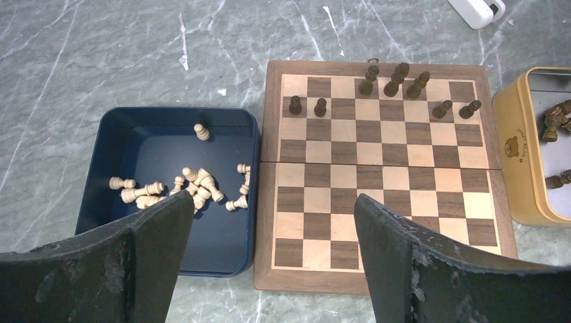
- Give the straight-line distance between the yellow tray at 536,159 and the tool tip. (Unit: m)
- Roughly 0.328 m.
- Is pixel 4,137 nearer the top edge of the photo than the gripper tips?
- Yes.
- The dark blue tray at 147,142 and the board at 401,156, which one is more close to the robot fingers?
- The board.
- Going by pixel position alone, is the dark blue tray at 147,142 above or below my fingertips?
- Above.
